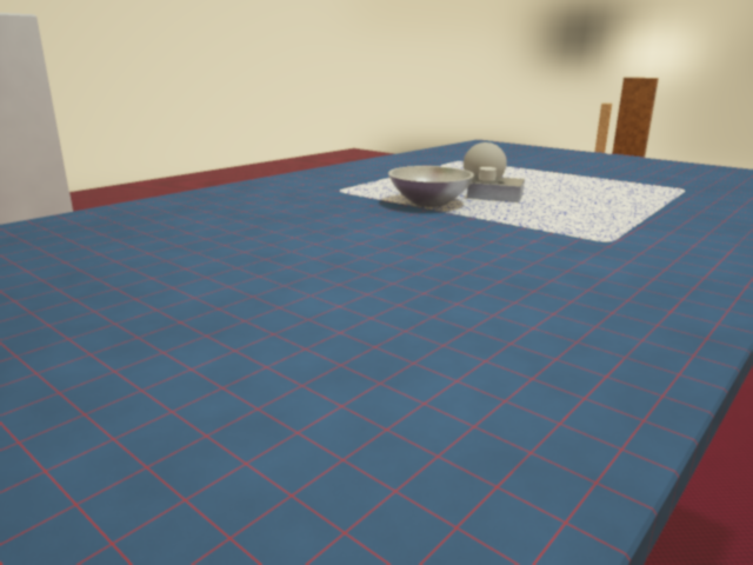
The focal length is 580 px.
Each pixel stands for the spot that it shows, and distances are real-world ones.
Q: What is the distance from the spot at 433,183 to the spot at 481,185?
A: 10.9 centimetres
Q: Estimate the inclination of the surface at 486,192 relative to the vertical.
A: 0 deg
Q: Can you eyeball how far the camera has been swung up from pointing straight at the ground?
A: 69 deg
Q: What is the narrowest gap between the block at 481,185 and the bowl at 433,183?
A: 1.0 centimetres
